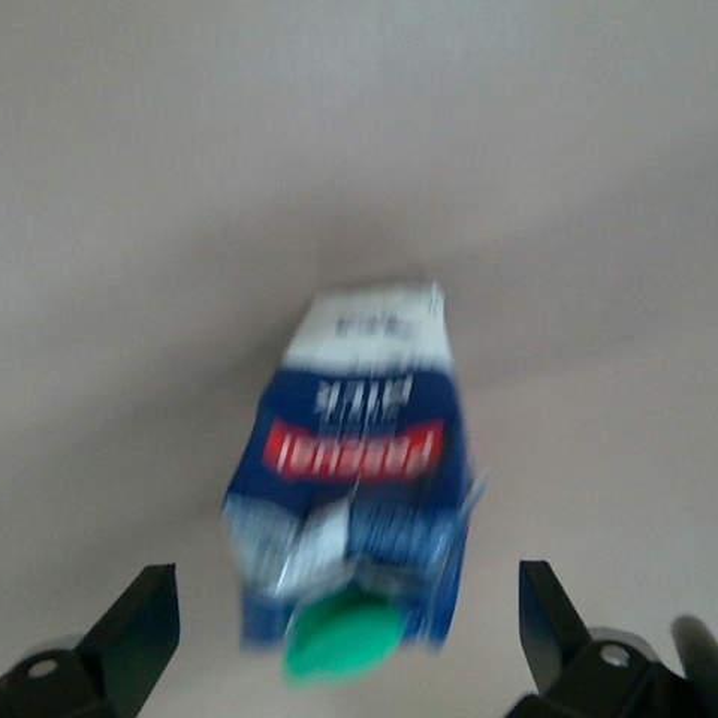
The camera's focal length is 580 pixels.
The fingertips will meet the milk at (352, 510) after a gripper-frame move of 0.2 cm to the right, 2.2 cm up and 1.1 cm back.
